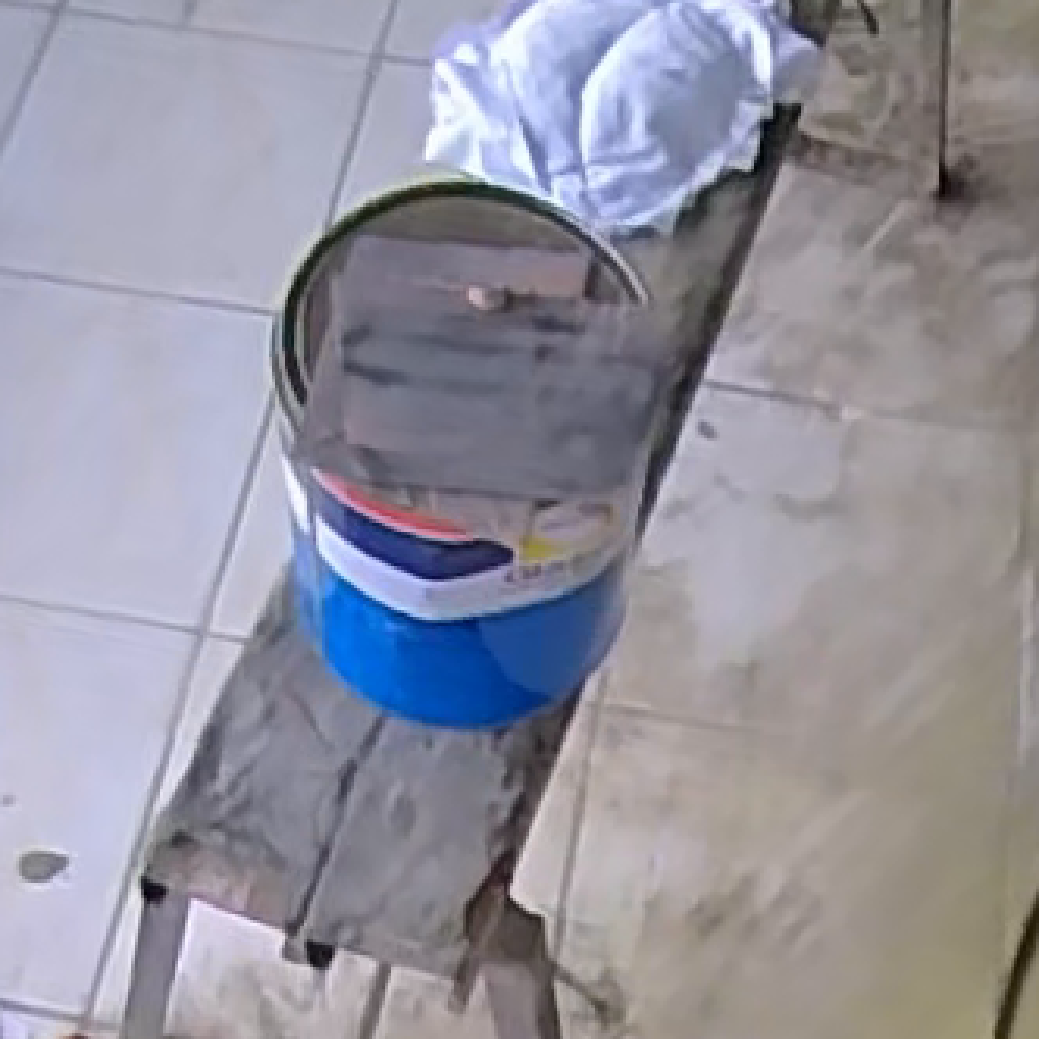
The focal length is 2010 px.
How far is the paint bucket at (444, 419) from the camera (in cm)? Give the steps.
Edge pixels: (468, 178), (468, 728)
Actual size: about 25.1 cm
Size in pixels = 728 - 178 = 550 px
Depth = focal length * actual size / size in pixels = 2010 * 25.1 / 550 = 91.7 cm
